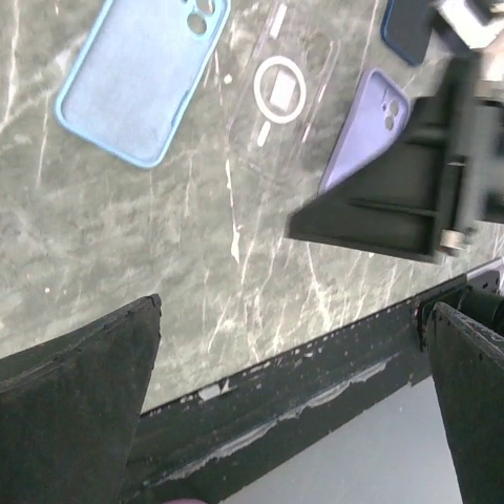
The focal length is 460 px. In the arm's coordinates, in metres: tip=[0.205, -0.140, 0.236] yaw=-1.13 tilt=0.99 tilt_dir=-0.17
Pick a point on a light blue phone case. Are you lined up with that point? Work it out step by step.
Light blue phone case: at (134, 76)
Where the gripper would land if lowered straight down: (90, 245)
Gap right in the picture ~ 0.034 m
Gap up in the picture ~ 0.119 m
Picture right, in the arm's axes = (cos(yaw), sin(yaw)) = (cos(-1.13), sin(-1.13)) = (0.427, -0.904)
Picture up, in the arm's axes = (-sin(yaw), cos(yaw)) = (0.904, 0.427)
Move = gap right * picture right + gap up * picture up = 0.034 * (0.427, -0.904) + 0.119 * (0.904, 0.427) = (0.122, 0.020) m
Goal = tip + move = (0.205, -0.140) + (0.122, 0.020) = (0.327, -0.120) m
Length of the move = sqrt(0.122**2 + 0.020**2) = 0.124 m
Lined up (within 0.02 m)? 0.124 >= 0.02, so no
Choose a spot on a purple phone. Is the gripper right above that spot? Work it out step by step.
Purple phone: at (379, 109)
Where the gripper would land if lowered straight down: (90, 245)
Gap right in the picture ~ 0.291 m
Gap up in the picture ~ 0.128 m
Picture right, in the arm's axes = (cos(yaw), sin(yaw)) = (cos(-1.13), sin(-1.13)) = (0.427, -0.904)
Picture up, in the arm's axes = (-sin(yaw), cos(yaw)) = (0.904, 0.427)
Move = gap right * picture right + gap up * picture up = 0.291 * (0.427, -0.904) + 0.128 * (0.904, 0.427) = (0.240, -0.208) m
Goal = tip + move = (0.205, -0.140) + (0.240, -0.208) = (0.445, -0.348) m
Length of the move = sqrt(0.240**2 + (-0.208)**2) = 0.318 m
Lined up (within 0.02 m)? 0.318 >= 0.02, so no
